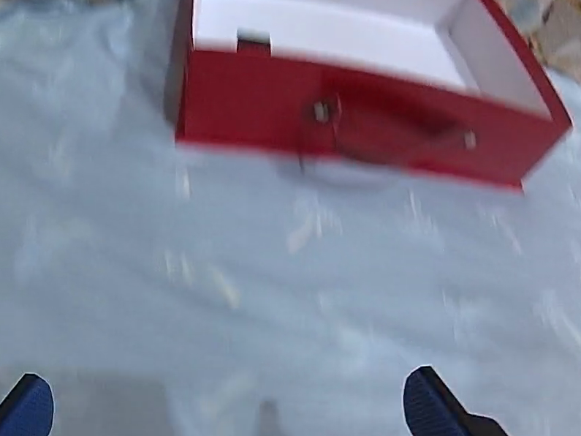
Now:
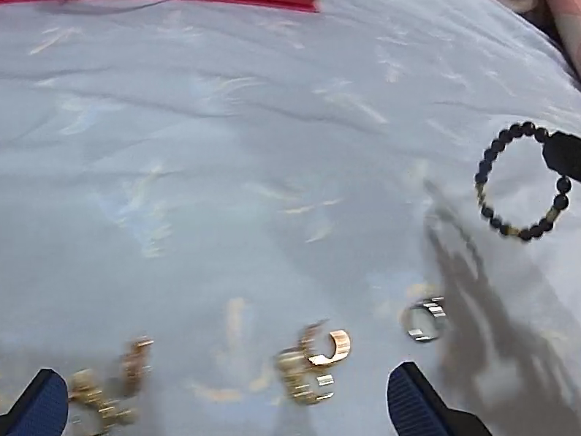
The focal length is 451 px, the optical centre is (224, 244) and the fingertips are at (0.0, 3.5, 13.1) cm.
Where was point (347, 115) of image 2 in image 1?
[557, 338]
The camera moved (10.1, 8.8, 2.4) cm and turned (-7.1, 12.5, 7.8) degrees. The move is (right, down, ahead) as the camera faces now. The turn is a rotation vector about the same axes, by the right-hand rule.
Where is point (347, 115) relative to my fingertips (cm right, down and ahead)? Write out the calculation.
Match in image 1: (557, 338)
Lens distortion: too large to triangulate
Estimated depth ≈ 28.0 cm
Right of the camera ≈ 8.1 cm
Down from the camera ≈ -8.4 cm
Offset = (right, down, depth) - fingertips = (8.1, -8.4, 28.0) - (0.0, 3.5, 13.1) = (8.1, -11.9, 14.9) cm
Would closing now pinch that exact spot? no
